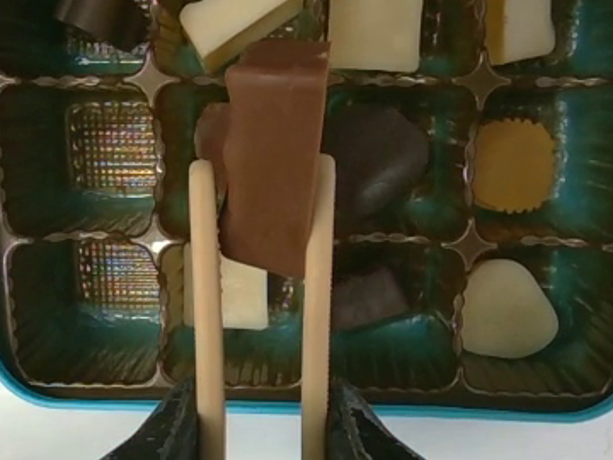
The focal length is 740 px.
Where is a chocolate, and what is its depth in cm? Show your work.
Location: (278, 74)
Edges: (224, 152), (315, 161)
Size in the image = √((315 - 224)² + (161 - 152)²) = 91 px
True size ≈ 1.4 cm
Depth = focal length × true size / size in the image = 740 × 1.4 / 91 = 11.4 cm
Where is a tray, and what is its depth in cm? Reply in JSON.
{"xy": [82, 109], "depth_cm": 21.0}
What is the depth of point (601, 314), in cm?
20.7
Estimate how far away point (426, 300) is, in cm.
21.5
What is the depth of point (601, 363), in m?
0.21
